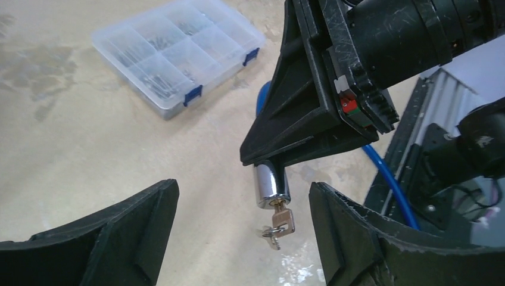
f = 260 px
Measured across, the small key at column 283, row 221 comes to 1.4 centimetres.
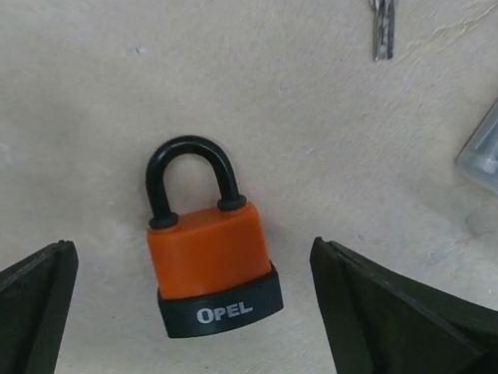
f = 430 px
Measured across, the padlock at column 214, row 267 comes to 4.1 centimetres.
